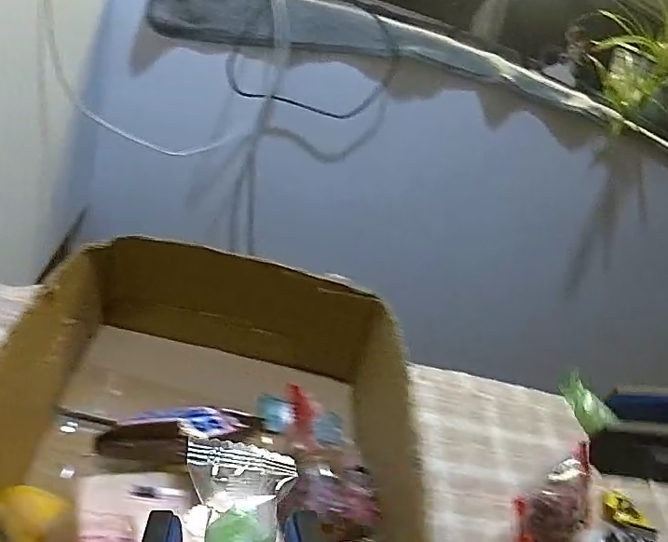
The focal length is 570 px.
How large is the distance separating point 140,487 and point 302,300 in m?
0.157

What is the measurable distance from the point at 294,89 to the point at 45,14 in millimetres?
328

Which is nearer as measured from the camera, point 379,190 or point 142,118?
point 142,118

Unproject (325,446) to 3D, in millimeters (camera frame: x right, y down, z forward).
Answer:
(-2, 69, 219)

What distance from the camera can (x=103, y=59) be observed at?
61.5 cm

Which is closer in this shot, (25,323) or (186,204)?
(25,323)

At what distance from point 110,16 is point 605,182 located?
679 millimetres

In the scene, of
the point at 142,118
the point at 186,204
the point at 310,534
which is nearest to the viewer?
the point at 310,534

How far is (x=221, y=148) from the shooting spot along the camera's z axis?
70.0 cm

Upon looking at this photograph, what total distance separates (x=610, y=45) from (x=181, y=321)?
2.375 ft

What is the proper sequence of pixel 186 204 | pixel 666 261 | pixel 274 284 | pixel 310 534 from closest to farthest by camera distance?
pixel 310 534
pixel 274 284
pixel 186 204
pixel 666 261

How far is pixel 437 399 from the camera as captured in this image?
0.362 m

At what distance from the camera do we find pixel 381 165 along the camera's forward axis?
2.392 ft

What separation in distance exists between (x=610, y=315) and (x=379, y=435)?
741 mm

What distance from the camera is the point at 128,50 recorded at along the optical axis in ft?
2.058

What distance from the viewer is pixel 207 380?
0.992 ft

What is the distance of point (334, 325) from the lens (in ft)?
1.066

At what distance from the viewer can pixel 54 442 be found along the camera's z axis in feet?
0.770

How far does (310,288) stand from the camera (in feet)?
1.039

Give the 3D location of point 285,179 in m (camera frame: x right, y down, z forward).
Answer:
(-0.059, -0.118, 0.726)

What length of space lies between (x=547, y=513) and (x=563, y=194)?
59.2 cm

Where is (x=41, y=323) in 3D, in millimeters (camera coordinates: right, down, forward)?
(-132, 21, 235)

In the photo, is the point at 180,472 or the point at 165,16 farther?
the point at 165,16
